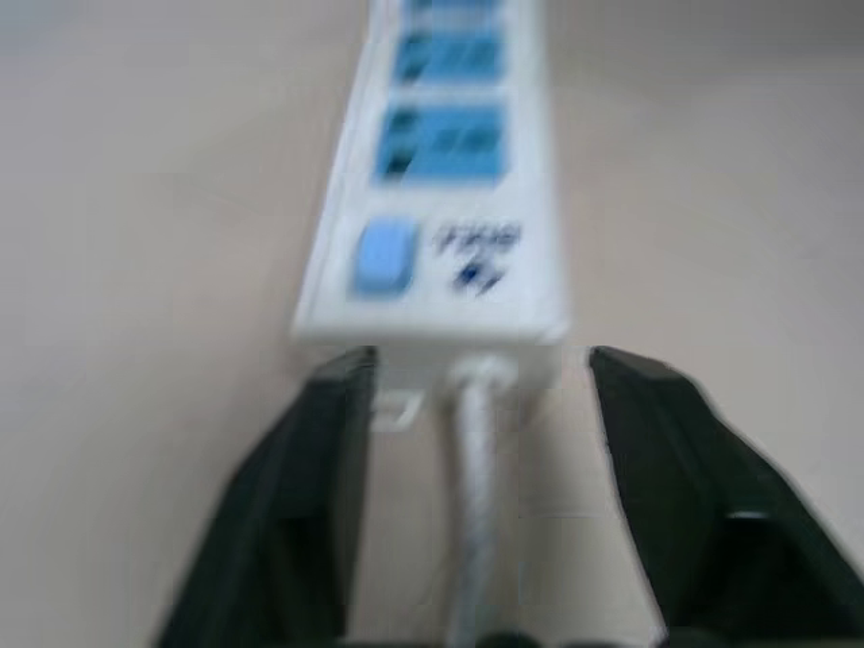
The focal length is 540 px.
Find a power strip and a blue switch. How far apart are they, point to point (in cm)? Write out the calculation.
Power strip: pixel (436, 269), depth ≈ 13.3 cm
Blue switch: pixel (388, 242), depth ≈ 13.3 cm
Offset in the image plane ≈ 1.4 cm
Depth offset = 13.3 − 13.3 = 0.0 cm
Straight-line distance = √(offset in the image plane² + depth offset²) = √(1.4² + 0.0²) = 1.4 cm
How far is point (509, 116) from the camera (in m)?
0.161
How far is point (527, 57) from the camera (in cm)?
18.0
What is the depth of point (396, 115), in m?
0.167
